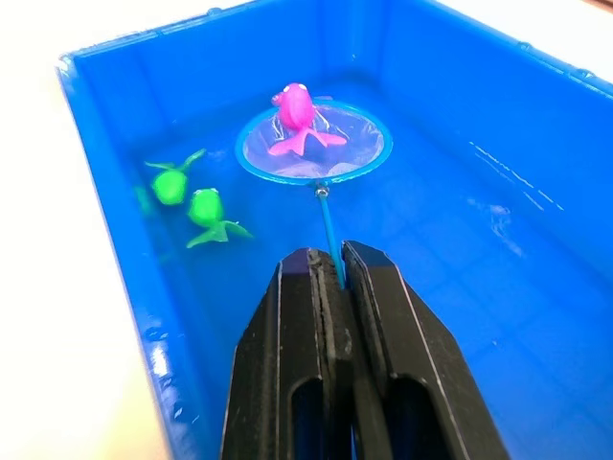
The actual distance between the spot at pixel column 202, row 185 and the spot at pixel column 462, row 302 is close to 160 millimeters.
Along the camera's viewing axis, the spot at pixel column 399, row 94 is 264 millimeters out.
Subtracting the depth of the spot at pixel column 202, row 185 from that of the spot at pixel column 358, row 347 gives -168 millimeters.
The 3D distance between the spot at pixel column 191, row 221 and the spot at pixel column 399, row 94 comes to 167 millimeters.
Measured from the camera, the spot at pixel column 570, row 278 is 186 millimeters away.
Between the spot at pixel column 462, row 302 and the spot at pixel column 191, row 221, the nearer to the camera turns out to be the spot at pixel column 462, row 302.
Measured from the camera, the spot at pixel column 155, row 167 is 241 millimeters away.
